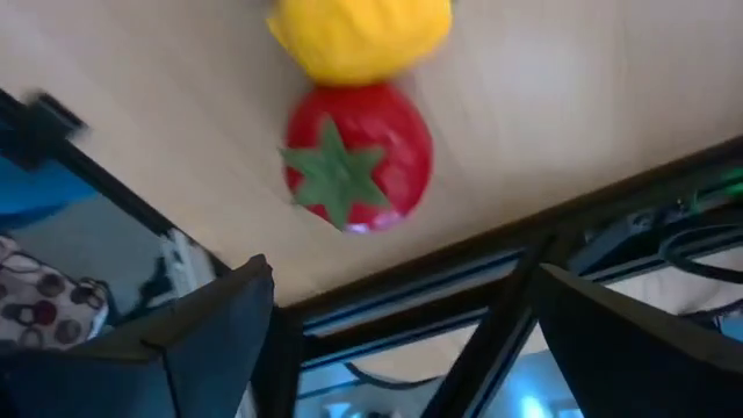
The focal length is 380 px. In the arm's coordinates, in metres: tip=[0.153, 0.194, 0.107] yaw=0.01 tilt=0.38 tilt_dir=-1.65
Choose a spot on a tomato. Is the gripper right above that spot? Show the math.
Tomato: at (356, 152)
Spot straight below the gripper: (405, 161)
Gap right in the picture ~ -0.019 m
Gap up in the picture ~ 0.006 m
Picture right, in the arm's axes = (cos(yaw), sin(yaw)) = (cos(0.01), sin(0.01)) = (1.000, 0.010)
Picture up, in the arm's axes = (-sin(yaw), cos(yaw)) = (-0.010, 1.000)
Move = gap right * picture right + gap up * picture up = -0.019 * (1.000, 0.010) + 0.006 * (-0.010, 1.000) = (-0.019, 0.006) m
Goal = tip + move = (0.153, 0.194) + (-0.019, 0.006) = (0.134, 0.200) m
Distance to move = sqrt((-0.019)**2 + 0.006**2) = 0.01992 m
Lined up (within 0.02 m)? 0.01992 < 0.02, so yes
